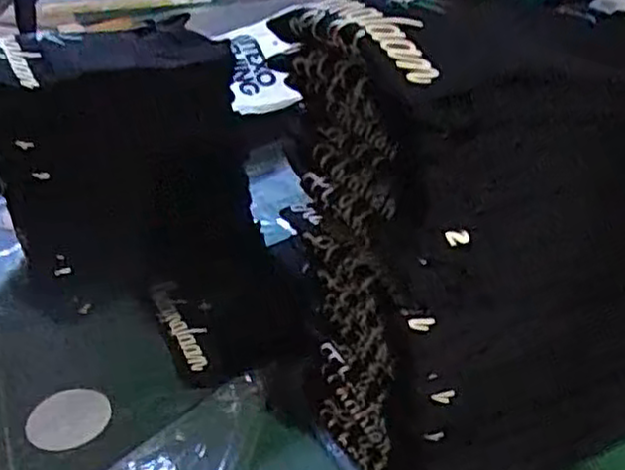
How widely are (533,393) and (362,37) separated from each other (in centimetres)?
31.2

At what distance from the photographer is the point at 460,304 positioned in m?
0.522

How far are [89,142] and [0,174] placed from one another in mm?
136

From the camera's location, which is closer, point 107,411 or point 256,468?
point 256,468

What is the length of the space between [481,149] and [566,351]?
0.674 feet

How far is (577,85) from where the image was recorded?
0.481m

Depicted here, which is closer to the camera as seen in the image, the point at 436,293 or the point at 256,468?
the point at 436,293

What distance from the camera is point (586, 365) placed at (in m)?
0.597

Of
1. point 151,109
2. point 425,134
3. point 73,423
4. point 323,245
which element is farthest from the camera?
point 151,109

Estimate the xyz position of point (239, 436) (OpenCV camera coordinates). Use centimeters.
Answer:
(-7.3, 20.1, 72.5)

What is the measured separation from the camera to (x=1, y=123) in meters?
0.839

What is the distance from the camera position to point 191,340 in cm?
81.9

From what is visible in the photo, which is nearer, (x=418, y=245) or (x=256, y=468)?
(x=418, y=245)

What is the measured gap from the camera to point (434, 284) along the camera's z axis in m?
0.509

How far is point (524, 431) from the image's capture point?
612 millimetres

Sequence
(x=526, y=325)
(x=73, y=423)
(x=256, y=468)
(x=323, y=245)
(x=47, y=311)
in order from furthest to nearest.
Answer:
(x=47, y=311) > (x=73, y=423) > (x=256, y=468) > (x=323, y=245) > (x=526, y=325)

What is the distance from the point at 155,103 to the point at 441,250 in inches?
17.99

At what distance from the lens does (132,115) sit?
0.839 meters

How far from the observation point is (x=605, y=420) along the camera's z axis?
645mm

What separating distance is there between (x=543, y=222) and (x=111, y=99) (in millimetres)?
502

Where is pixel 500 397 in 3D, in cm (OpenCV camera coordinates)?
(14.8, 12.8, 58.0)

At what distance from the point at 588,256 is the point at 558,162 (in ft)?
0.262

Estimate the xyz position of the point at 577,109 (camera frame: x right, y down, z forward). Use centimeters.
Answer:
(16.9, -7.9, 48.8)
